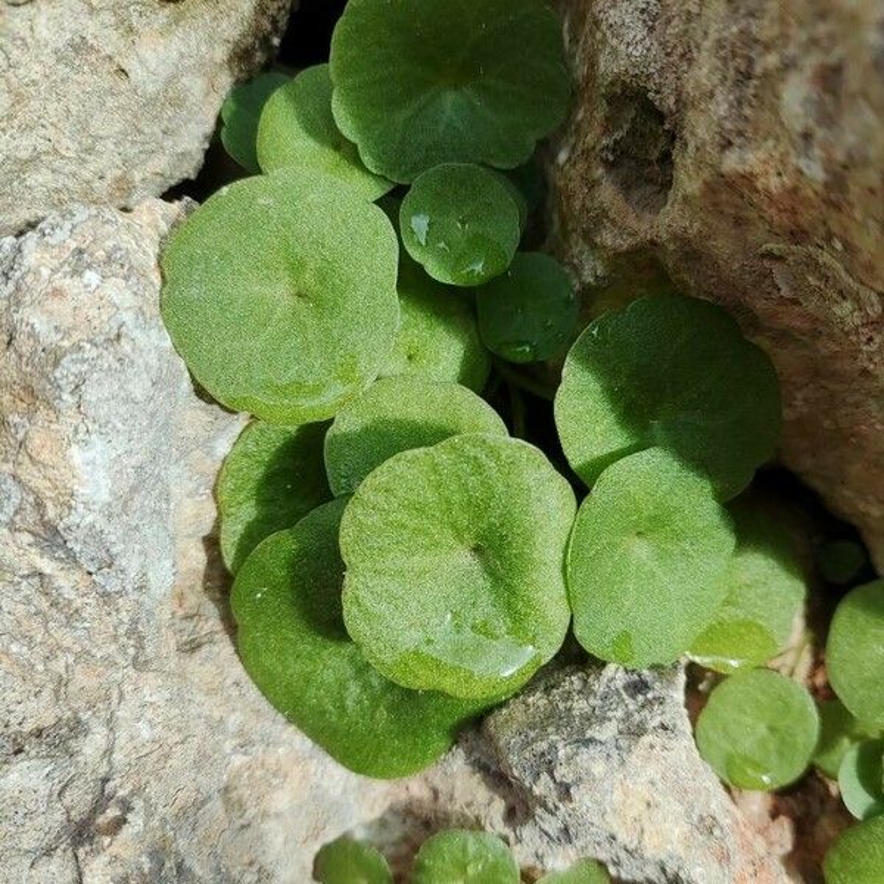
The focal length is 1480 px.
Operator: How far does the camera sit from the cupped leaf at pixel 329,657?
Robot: 23.9 cm.
